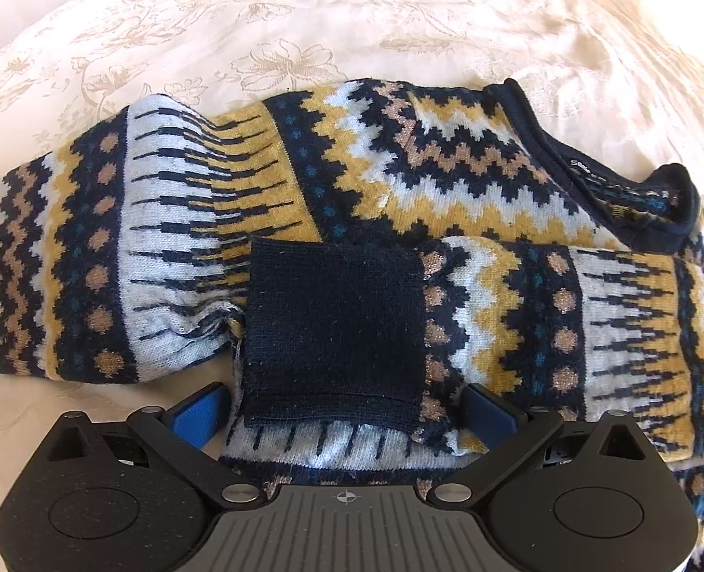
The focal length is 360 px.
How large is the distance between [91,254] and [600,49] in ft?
1.706

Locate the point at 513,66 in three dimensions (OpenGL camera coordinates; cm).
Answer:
(12.7, 17.6, -22.5)

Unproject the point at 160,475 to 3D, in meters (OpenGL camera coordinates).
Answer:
(-0.039, -0.038, -0.058)

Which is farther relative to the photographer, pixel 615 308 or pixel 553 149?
pixel 553 149

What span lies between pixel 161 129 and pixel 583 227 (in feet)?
0.701

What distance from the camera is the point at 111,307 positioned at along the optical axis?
11.4 cm

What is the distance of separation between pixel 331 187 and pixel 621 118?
273mm

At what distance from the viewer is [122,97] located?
0.177m

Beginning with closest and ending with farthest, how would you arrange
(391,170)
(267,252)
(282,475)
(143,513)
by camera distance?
(143,513)
(282,475)
(267,252)
(391,170)

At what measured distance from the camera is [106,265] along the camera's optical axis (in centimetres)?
11.8

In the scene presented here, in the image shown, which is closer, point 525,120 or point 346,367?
point 346,367

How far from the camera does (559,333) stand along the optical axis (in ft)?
0.441

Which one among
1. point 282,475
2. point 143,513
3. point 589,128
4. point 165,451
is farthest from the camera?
point 589,128

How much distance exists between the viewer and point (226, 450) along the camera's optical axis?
4.31 inches

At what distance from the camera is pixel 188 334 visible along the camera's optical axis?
12.1 cm

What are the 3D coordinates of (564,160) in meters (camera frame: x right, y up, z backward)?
(0.132, 0.080, -0.187)

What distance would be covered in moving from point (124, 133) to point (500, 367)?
199 millimetres

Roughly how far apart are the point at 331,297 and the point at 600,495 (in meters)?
0.106

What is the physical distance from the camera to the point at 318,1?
24.5 centimetres

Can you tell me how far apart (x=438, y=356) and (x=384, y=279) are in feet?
0.115

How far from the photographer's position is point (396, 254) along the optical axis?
0.463 ft

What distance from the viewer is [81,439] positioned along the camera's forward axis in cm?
6.8
